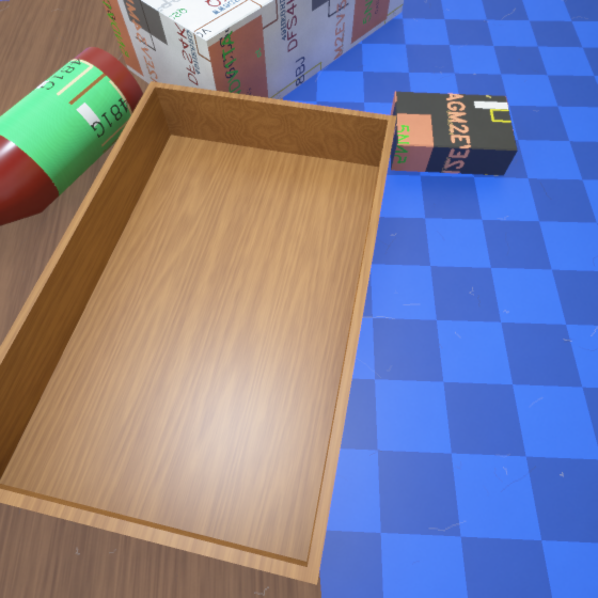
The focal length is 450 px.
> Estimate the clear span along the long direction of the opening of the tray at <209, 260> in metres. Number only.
0.242
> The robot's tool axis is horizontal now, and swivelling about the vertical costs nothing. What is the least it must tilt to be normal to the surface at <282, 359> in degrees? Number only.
90
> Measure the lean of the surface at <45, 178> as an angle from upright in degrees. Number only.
9
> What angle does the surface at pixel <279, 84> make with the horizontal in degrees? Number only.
90
